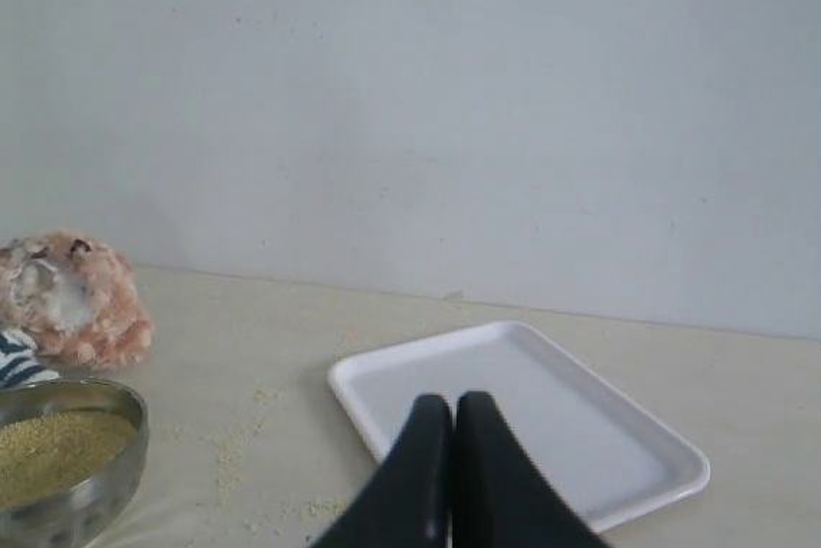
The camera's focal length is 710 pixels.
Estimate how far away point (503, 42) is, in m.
0.61
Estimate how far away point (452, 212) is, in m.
0.69
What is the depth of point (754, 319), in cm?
65.3
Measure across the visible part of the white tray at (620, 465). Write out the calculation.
Real size ≈ 29.5 cm
Opposite edges: (347, 358), (708, 476)
Size in pixels = √((708 - 347)² + (476 - 358)²) = 380 px
